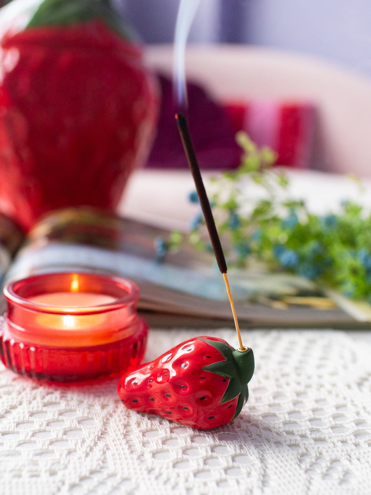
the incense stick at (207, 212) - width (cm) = 0.4
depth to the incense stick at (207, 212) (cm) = 37.4
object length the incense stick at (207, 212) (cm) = 12.7
